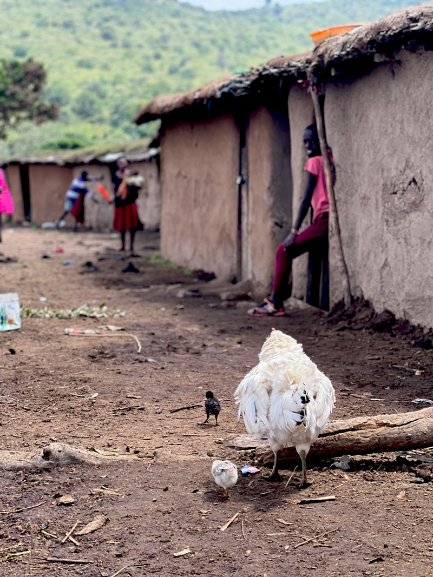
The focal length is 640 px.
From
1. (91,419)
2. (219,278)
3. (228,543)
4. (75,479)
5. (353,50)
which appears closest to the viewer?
(228,543)

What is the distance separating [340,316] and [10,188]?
2070 centimetres

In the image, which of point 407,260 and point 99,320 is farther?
point 99,320

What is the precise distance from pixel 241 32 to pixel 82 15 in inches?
776

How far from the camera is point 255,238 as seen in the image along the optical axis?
28.1ft

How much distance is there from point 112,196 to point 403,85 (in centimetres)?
1666

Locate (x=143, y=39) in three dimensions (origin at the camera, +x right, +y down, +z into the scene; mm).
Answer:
(-8181, -27773, 71500)

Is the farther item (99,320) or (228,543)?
(99,320)

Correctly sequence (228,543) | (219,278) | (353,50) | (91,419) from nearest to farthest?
(228,543) → (91,419) → (353,50) → (219,278)

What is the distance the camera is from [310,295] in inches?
301

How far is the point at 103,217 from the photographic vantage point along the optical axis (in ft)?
70.4

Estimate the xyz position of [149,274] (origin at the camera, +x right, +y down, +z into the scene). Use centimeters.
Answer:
(-115, -24, 1091)

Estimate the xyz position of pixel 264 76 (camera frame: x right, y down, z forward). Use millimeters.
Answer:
(555, -2458, 7426)

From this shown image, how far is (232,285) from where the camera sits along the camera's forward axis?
30.5ft

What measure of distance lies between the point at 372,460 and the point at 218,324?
376cm

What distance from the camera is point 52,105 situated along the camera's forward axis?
2962cm

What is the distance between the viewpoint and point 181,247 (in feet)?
38.4

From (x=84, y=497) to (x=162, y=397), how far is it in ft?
5.30

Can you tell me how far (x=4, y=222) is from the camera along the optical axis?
2403cm

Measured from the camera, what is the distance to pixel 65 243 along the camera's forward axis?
16828mm

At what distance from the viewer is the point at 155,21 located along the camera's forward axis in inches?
3078

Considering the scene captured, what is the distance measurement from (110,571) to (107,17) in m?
83.4

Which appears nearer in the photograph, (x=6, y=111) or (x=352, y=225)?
(x=352, y=225)
